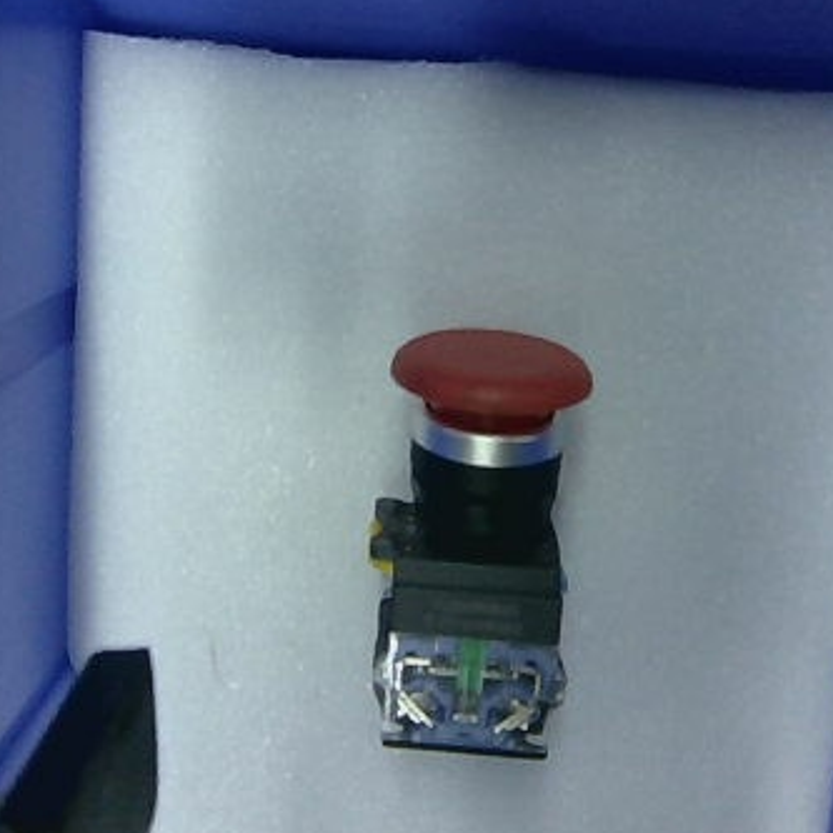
What size is the red button near column 486, row 381 along its longest edge?
Options: 37 millimeters | 79 millimeters
=> 37 millimeters
How far off is the red button near column 486, row 381 from whoever took this picture?
Options: 432 millimeters | 212 millimeters | 303 millimeters
=> 212 millimeters
